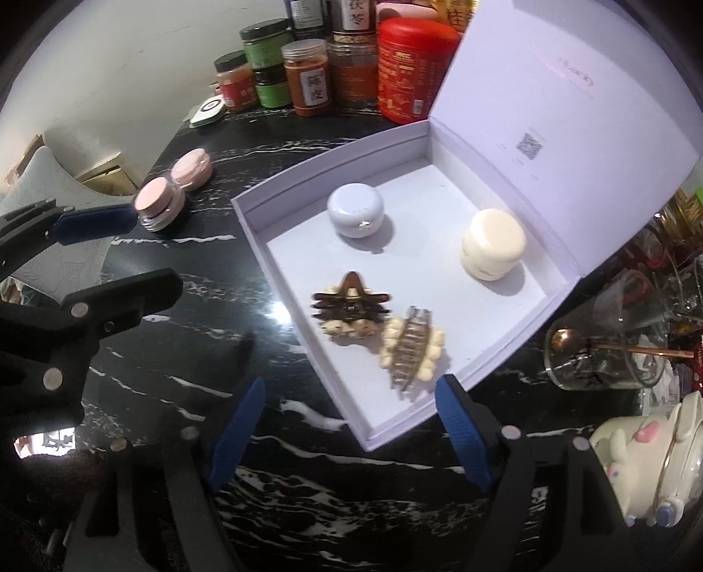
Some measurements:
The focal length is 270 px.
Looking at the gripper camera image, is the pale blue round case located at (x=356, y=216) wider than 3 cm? yes
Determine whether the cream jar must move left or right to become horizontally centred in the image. left
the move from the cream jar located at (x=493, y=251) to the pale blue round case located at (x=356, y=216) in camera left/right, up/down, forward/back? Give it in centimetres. 10.9 cm to the left, then 3.2 cm up, then 3.0 cm forward
